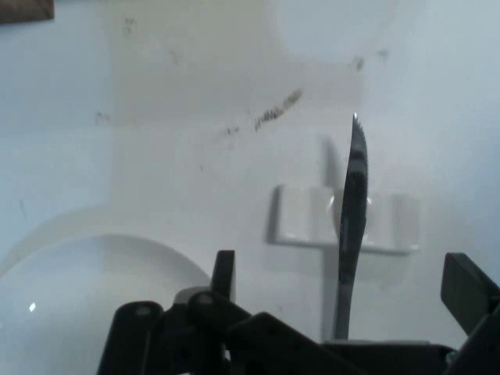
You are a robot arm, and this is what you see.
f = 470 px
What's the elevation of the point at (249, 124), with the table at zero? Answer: about 0.0 centimetres
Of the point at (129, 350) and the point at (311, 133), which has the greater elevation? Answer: the point at (129, 350)
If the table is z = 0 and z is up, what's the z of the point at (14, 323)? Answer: about 2.0 centimetres
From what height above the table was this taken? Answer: about 34.9 centimetres
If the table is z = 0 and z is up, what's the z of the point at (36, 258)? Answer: about 2.7 centimetres
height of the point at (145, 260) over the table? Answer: about 1.7 centimetres
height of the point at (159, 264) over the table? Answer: about 1.7 centimetres
